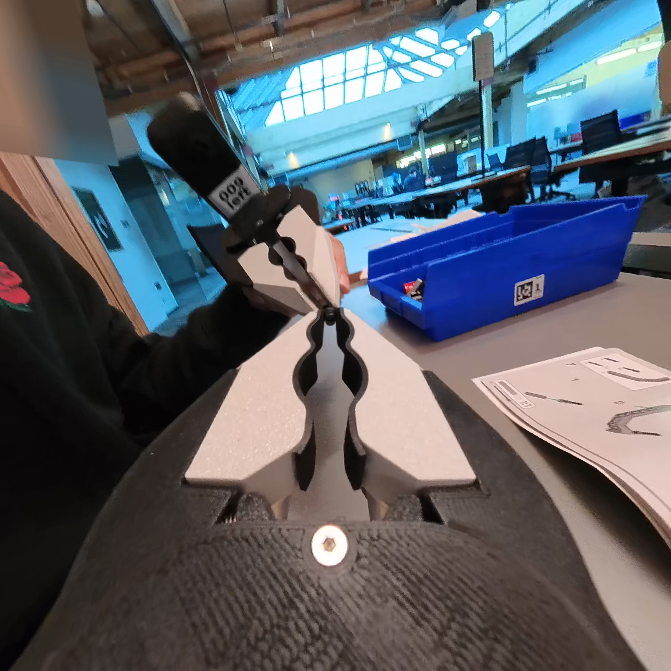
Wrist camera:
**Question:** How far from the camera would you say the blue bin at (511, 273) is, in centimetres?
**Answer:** 35.8 centimetres, roughly.

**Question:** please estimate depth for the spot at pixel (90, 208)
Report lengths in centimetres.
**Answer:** 389.8 centimetres, roughly.

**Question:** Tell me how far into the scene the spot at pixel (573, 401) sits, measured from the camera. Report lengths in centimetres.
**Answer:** That's 23.2 centimetres.

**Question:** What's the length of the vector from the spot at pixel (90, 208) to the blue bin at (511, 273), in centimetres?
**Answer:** Around 521.4 centimetres, point to point.

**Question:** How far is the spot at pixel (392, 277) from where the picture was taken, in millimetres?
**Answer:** Roughly 529 millimetres.

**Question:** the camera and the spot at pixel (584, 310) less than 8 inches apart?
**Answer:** No.

